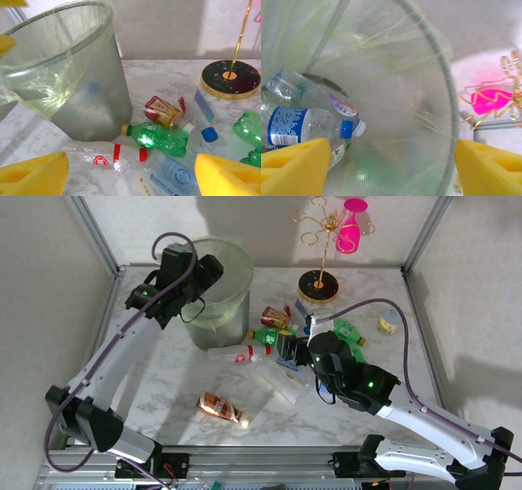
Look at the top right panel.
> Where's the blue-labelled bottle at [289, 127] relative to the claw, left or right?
Left
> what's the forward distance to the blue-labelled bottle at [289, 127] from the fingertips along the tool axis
10.7 cm
